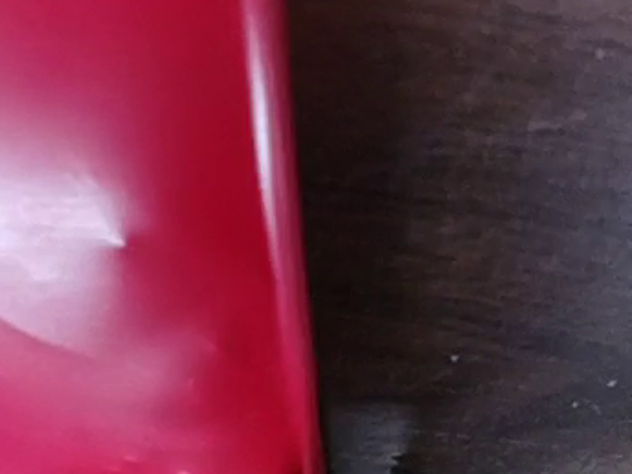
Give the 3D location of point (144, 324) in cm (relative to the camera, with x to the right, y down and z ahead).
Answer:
(-2.1, 1.1, 7.5)

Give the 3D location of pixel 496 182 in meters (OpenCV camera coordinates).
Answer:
(0.018, -0.005, 0.060)

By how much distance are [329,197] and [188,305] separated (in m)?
0.023

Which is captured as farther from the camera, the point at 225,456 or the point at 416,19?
the point at 225,456

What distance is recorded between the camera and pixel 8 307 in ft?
0.252

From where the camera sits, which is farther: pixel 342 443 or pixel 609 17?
pixel 342 443

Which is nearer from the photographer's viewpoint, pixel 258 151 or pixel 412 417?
pixel 258 151

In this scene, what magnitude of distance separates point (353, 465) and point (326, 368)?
0.023 meters

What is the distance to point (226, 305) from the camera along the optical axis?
0.072 metres

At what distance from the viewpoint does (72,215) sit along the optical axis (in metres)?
0.067

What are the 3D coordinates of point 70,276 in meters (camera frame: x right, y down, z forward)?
(-0.030, 0.005, 0.072)

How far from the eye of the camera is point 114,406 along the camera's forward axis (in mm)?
85

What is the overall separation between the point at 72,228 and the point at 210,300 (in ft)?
0.059

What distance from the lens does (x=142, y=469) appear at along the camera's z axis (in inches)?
3.68

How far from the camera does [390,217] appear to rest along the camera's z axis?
6.3cm

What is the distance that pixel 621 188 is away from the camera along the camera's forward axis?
2.31 inches

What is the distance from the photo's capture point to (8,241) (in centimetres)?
7.0

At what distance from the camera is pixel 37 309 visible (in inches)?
2.99

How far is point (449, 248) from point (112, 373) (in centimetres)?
4.8

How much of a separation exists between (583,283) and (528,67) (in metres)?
0.027
